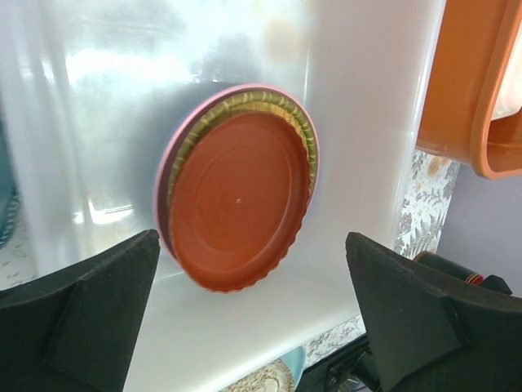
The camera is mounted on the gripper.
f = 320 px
Along the gripper's pointing direction, how far is the fingertip plane from the yellow plate at <253, 100>?
1. 8 cm 2. 16 cm
2
Is the arm lined up on the yellow plate at <253, 100>, give or take 2 cm?
1. Yes 2. No
2
